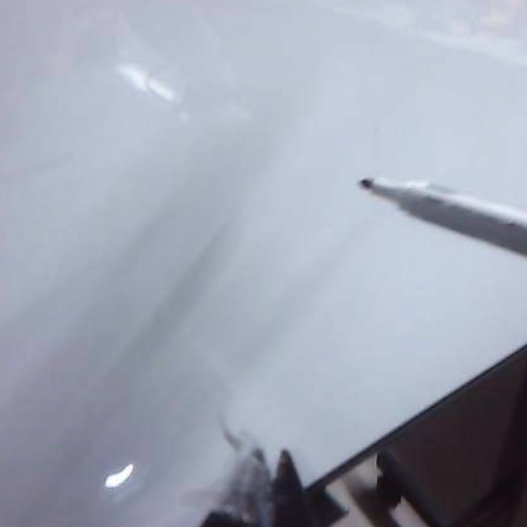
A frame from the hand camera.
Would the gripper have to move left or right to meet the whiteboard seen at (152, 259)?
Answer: Left.
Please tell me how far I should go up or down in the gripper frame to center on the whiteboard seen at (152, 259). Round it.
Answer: 7 cm down.
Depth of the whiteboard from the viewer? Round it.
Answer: 29 cm.
